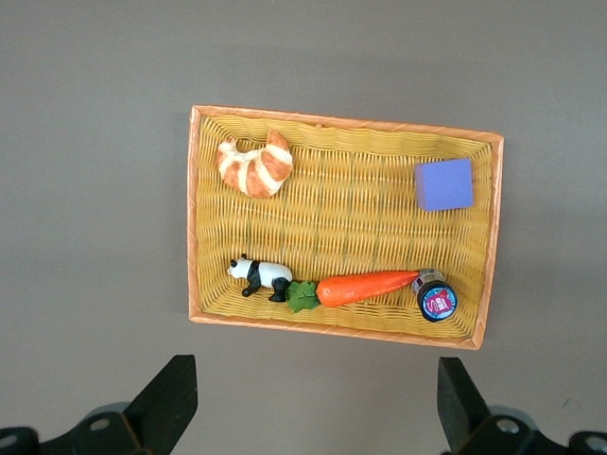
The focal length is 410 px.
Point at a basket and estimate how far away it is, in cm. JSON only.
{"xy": [345, 215], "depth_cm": 58.5}
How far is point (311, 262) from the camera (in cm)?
59.5
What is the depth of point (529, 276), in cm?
59.2
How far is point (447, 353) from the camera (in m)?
0.612
